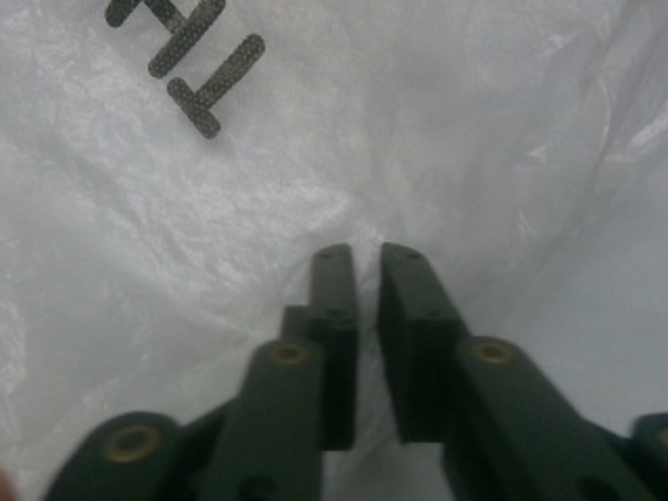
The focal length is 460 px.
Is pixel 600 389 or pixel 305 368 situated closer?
pixel 305 368

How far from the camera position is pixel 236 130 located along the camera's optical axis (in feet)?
0.442

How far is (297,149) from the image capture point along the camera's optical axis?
5.23 inches

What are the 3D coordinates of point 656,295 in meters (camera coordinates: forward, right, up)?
(0.122, 0.086, -0.012)

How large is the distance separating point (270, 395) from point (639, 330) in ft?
0.351

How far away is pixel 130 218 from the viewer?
127mm

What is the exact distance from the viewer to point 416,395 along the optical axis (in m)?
0.075

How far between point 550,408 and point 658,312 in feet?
0.275

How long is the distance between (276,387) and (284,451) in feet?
0.040

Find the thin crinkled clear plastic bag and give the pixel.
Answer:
(142, 241)

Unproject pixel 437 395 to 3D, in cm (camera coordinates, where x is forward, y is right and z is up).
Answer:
(7.5, 1.7, -2.4)

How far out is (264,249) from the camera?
124mm

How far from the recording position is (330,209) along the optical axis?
12.5 centimetres

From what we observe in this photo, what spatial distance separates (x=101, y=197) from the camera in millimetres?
128

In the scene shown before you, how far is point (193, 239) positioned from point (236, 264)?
0.015 meters

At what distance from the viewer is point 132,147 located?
0.132m

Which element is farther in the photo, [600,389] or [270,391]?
[600,389]
